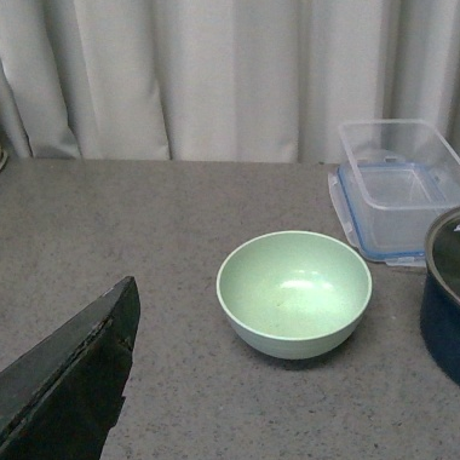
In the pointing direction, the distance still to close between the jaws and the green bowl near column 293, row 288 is 286 mm.
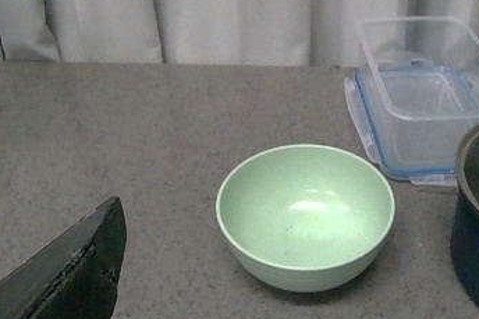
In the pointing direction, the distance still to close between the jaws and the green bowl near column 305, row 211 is 287 mm.
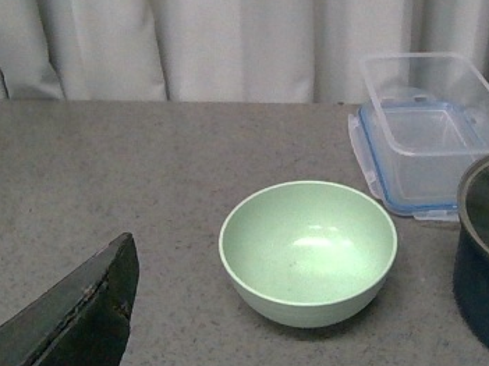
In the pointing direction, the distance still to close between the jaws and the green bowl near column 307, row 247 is 287 mm.
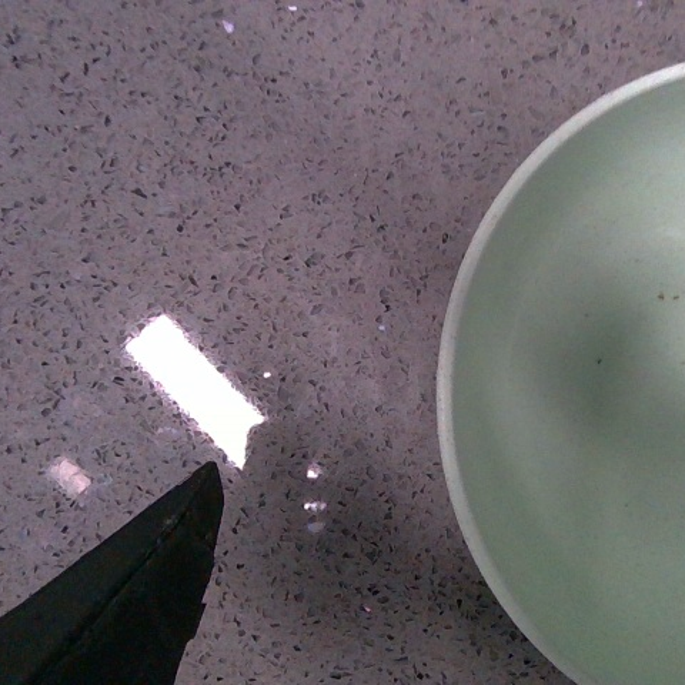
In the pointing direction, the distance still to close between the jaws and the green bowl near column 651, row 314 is 66 mm.
